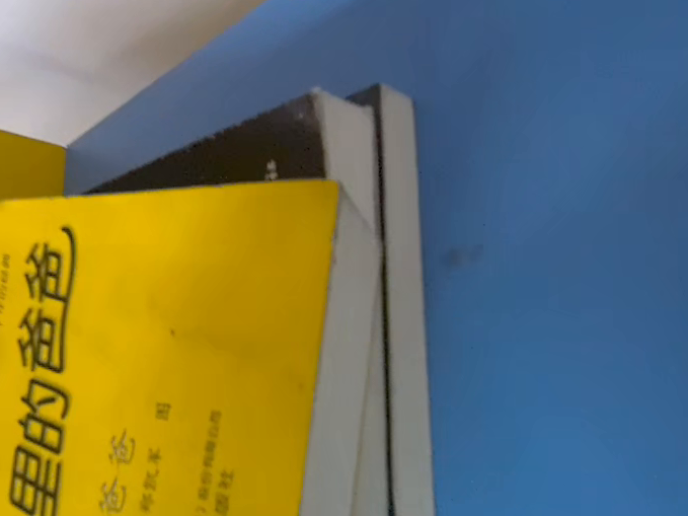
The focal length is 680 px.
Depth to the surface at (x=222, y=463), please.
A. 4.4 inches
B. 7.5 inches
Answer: A
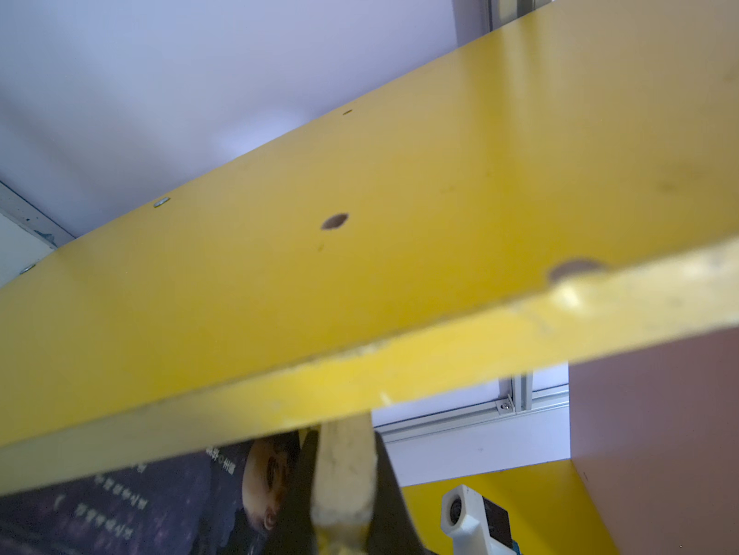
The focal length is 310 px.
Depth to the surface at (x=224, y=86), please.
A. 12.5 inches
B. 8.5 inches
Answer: B
